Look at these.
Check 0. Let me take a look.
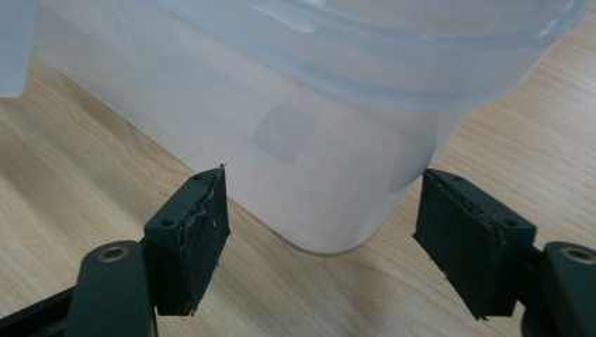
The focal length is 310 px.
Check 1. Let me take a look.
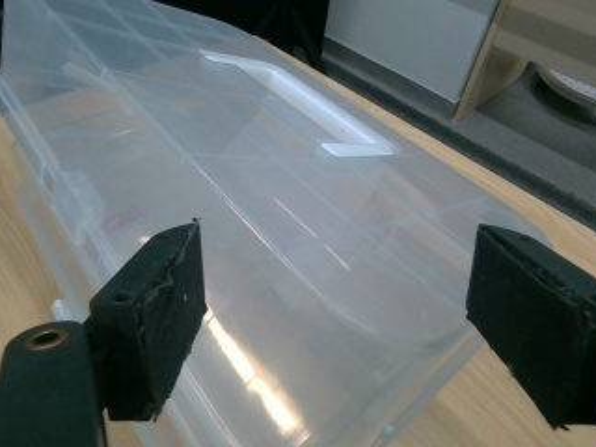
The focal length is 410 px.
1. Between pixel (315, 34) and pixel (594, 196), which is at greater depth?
pixel (315, 34)
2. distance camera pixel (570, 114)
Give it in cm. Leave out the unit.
165.8
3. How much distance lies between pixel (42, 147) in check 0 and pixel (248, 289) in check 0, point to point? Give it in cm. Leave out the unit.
12.9
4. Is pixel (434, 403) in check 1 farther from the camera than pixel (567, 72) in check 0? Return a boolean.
true
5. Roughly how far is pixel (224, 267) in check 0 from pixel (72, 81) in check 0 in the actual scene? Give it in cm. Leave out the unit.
14.9
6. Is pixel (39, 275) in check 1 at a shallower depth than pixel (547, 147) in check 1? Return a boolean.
true
